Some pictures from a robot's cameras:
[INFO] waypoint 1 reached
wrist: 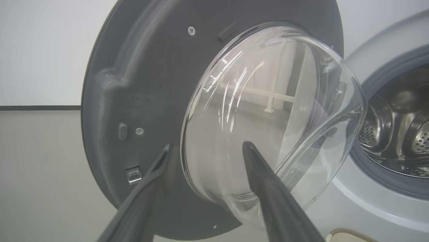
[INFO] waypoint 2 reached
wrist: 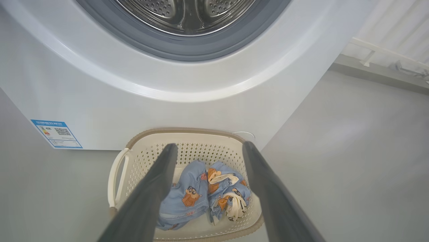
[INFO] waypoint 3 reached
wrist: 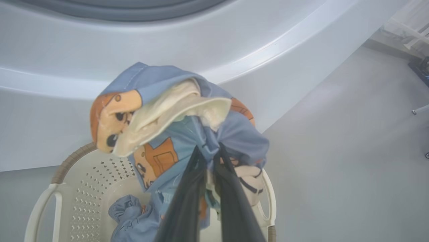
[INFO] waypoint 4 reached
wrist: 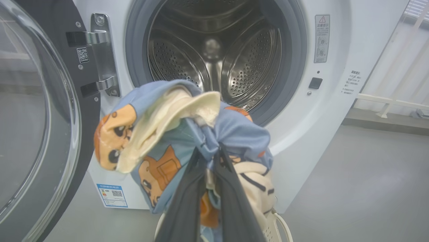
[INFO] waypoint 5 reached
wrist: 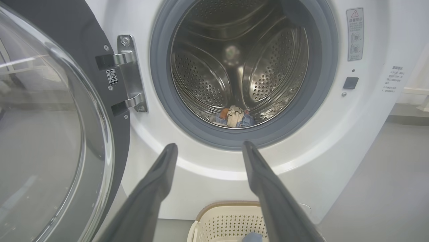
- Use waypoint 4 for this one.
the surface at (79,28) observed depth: 22.4 cm
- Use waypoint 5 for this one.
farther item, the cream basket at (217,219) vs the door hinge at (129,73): the cream basket
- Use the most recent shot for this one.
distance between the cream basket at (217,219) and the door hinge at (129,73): 42.3 cm
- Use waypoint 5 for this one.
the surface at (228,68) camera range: 63.6 cm
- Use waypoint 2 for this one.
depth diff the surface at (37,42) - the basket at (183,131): -18.7 cm
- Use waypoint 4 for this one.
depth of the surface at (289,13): 26.9 cm
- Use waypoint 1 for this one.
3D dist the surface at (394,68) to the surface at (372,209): 35.9 cm
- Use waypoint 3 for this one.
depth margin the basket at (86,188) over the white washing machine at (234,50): 5.4 cm
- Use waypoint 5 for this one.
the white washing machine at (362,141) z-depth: 34.5 cm
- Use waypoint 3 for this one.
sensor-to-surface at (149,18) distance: 14.0 cm
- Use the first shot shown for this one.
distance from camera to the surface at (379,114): 37.8 cm
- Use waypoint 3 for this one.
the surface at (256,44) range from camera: 18.8 cm
